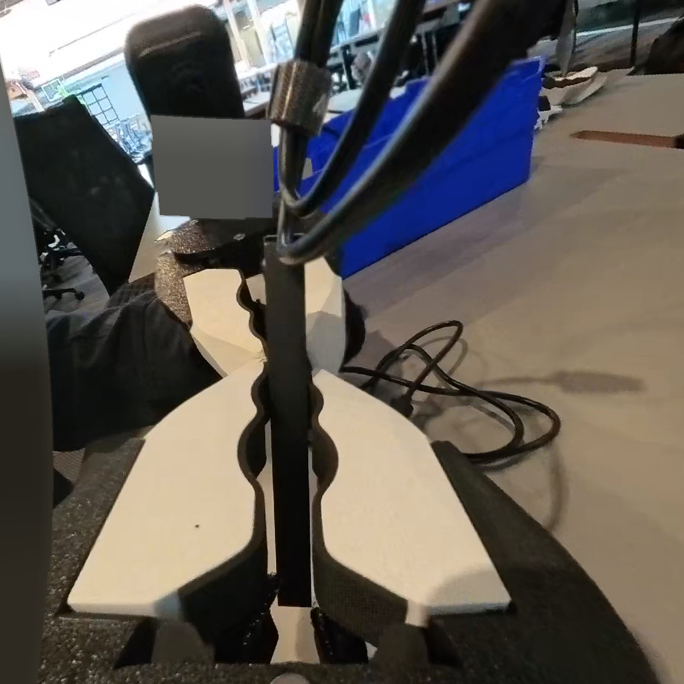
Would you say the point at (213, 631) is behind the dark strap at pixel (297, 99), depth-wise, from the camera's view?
no
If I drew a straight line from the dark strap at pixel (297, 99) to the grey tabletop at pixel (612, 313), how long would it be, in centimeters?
25.7 centimeters
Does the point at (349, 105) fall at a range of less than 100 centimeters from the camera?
no
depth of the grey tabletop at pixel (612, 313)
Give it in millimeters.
290 millimeters
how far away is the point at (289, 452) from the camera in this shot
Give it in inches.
4.7 inches
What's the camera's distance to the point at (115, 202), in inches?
47.5 inches
